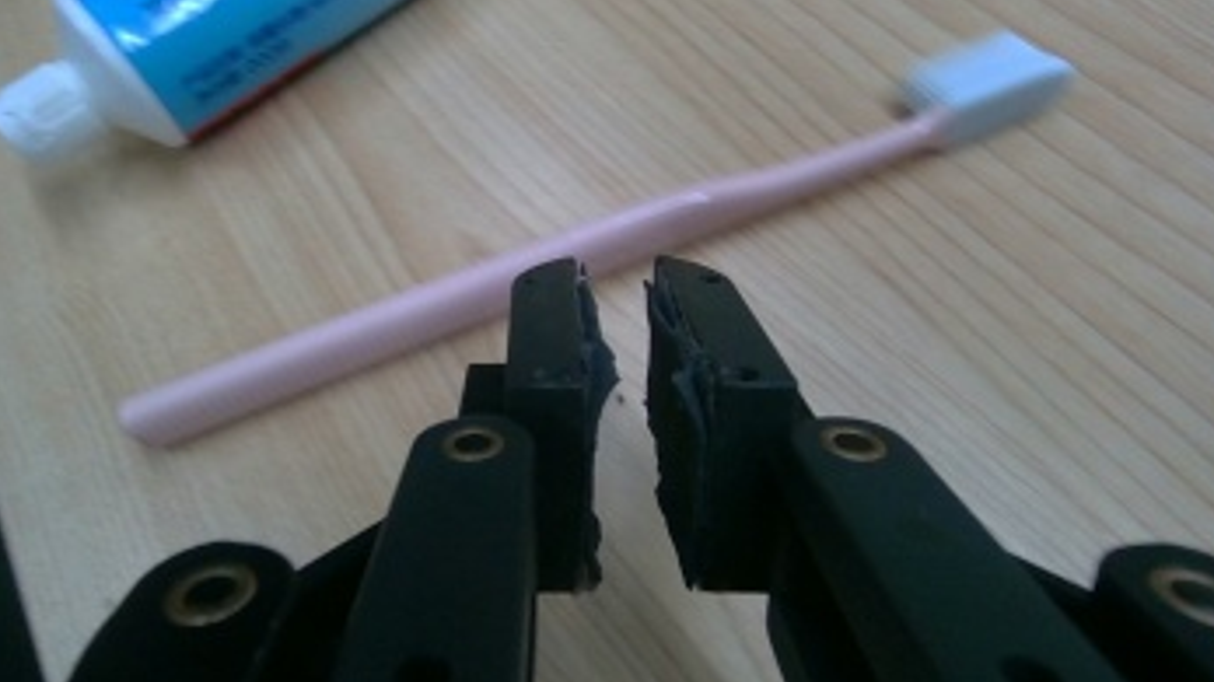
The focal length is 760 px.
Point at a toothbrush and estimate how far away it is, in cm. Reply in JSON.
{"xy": [977, 89], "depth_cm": 14.2}
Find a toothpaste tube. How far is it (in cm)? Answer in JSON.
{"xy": [222, 8], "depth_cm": 15.5}
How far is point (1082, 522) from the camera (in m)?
0.117
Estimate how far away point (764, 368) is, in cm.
7.4
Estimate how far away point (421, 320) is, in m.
0.146
